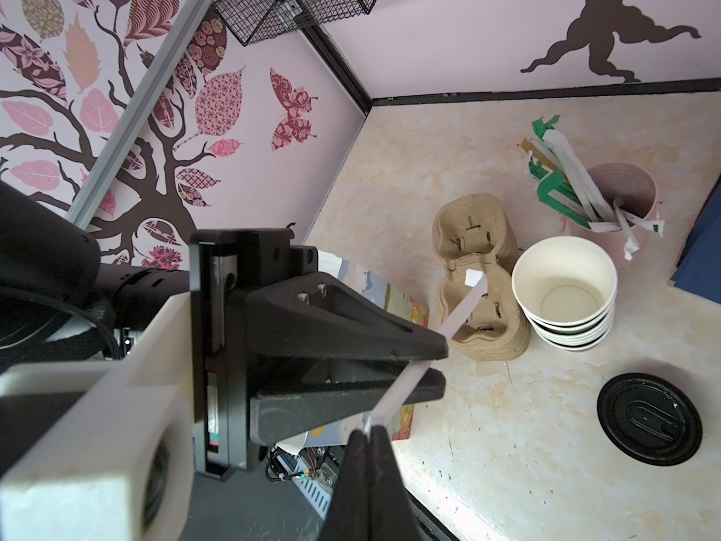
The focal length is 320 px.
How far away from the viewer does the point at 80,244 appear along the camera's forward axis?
14.6 centimetres

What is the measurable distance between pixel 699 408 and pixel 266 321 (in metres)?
0.502

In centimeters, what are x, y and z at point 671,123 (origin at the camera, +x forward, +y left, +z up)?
(47.0, -47.4, 20.9)

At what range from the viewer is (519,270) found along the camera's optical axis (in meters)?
0.338

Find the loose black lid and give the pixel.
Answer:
(649,419)

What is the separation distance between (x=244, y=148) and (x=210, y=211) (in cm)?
16.2

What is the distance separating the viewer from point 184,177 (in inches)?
27.65

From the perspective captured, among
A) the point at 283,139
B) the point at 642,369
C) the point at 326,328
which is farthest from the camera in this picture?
the point at 283,139

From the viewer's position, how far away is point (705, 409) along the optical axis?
0.356 meters

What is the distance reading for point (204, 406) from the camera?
13.7cm

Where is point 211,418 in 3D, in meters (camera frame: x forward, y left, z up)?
(0.138, 0.062, -0.058)

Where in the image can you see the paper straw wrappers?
[565, 183]

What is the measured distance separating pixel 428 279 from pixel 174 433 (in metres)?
0.571

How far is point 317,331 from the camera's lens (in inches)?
4.96

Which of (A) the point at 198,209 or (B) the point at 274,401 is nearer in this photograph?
(B) the point at 274,401

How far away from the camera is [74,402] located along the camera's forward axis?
7.2 cm

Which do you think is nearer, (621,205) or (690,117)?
(621,205)

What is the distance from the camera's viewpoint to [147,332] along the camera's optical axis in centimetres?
10.1

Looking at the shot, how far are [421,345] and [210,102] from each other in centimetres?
75.7
